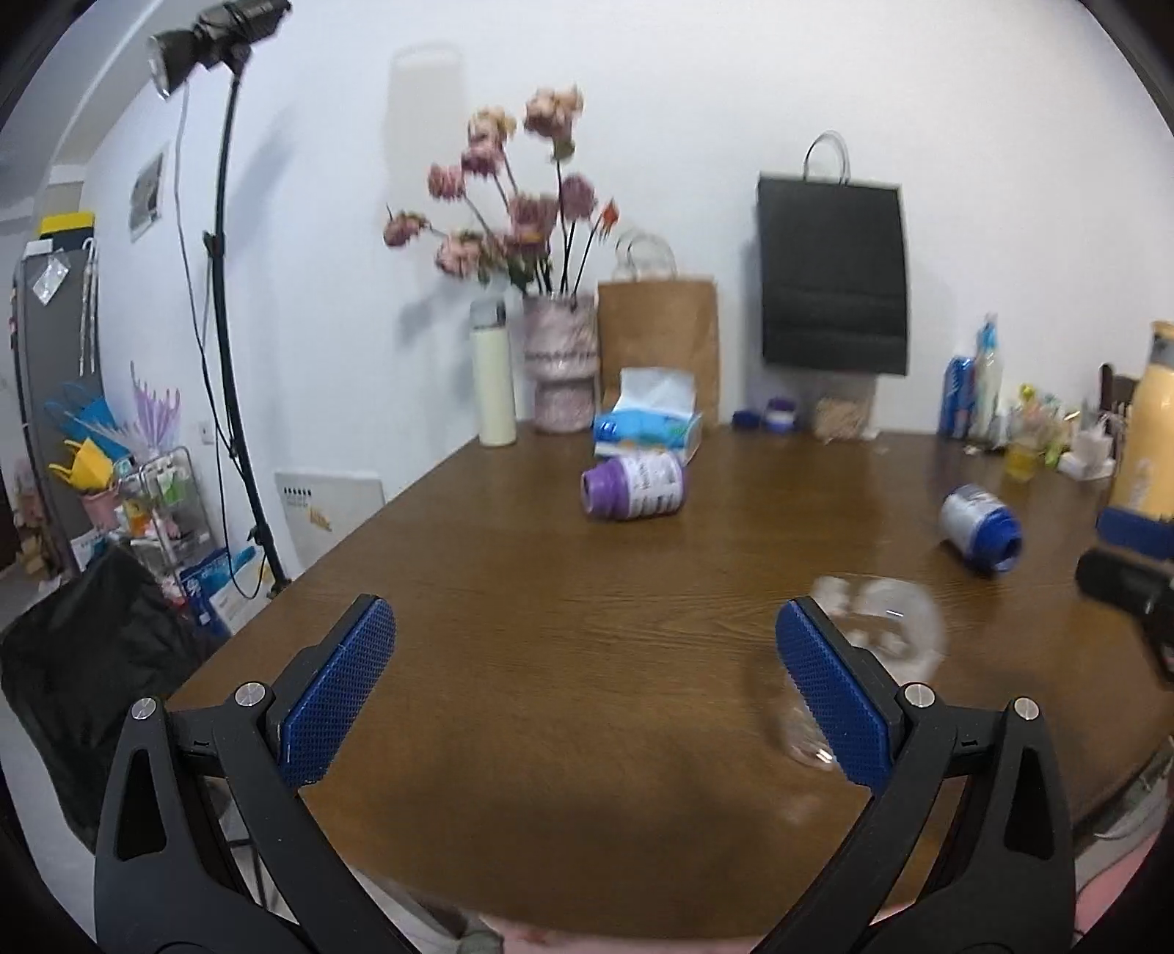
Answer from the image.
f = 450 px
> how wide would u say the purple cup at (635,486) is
7cm.
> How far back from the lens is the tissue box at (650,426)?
60cm.
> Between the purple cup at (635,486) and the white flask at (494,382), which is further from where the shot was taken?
The white flask.
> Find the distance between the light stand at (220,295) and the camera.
57cm.
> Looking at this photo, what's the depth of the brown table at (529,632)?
30cm.
